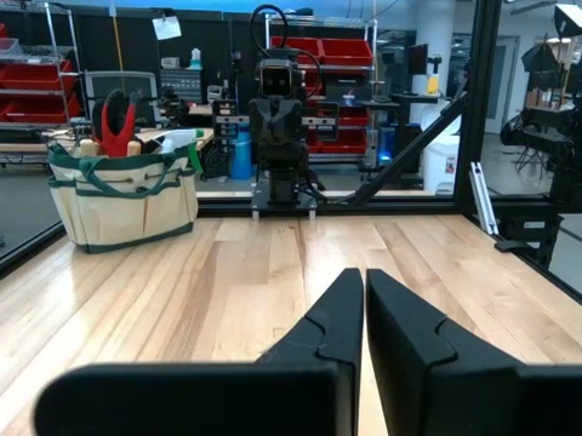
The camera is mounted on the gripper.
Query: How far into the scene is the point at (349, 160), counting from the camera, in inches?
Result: 171.4 inches
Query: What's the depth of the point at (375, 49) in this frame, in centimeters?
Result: 434.8 centimeters
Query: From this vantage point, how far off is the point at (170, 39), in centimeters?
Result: 458.3 centimeters
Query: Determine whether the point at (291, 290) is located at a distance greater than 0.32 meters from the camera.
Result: Yep
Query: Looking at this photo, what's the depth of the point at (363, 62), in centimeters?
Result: 426.2 centimeters
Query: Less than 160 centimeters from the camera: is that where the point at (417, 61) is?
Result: Nope
